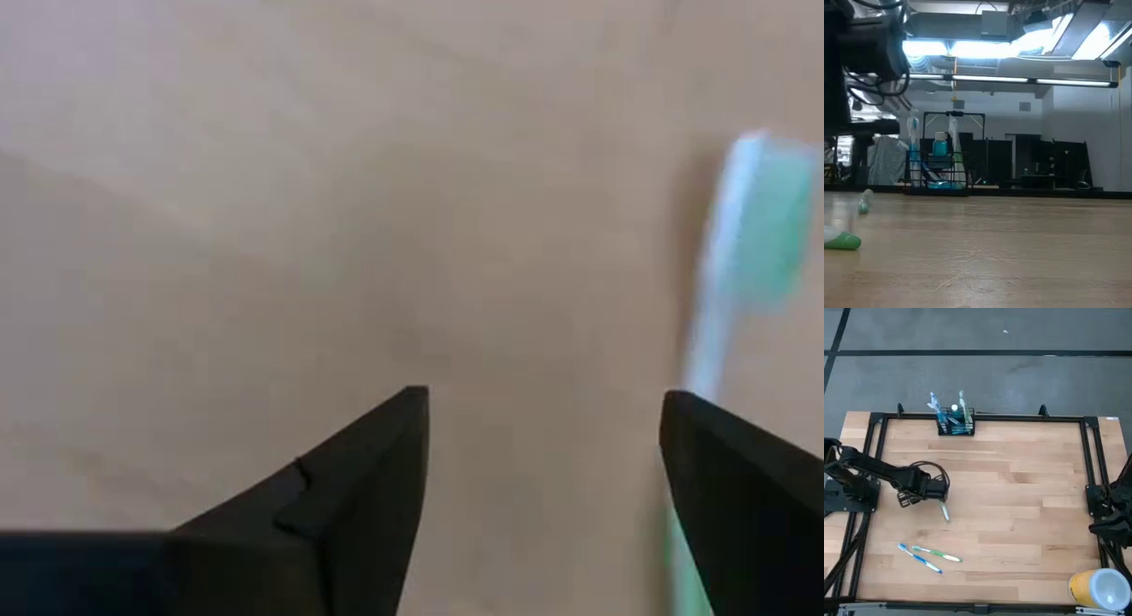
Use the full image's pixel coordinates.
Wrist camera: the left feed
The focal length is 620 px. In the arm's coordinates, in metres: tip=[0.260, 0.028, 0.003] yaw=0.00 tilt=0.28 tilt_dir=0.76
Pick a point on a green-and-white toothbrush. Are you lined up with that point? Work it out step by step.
Green-and-white toothbrush: at (739, 262)
Spot straight below the gripper: (524, 391)
Offset right in the picture: about 0.044 m
Offset up in the picture: about 0.025 m
Picture right, in the arm's axes = (cos(yaw), sin(yaw)) = (cos(0.00), sin(0.00)) = (1.000, 0.000)
Picture up, in the arm's axes = (-sin(yaw), cos(yaw)) = (0.000, 1.000)
Move = offset right * picture right + offset up * picture up = 0.044 * (1.000, 0.000) + 0.025 * (0.000, 1.000) = (0.044, 0.025) m
New position = tip + move = (0.260, 0.028) + (0.044, 0.025) = (0.304, 0.053) m
Distance to move = sqrt(0.044^2 + 0.025^2) = 0.051 m
Lined up (within 0.02 m)? 0.051 >= 0.02, so no
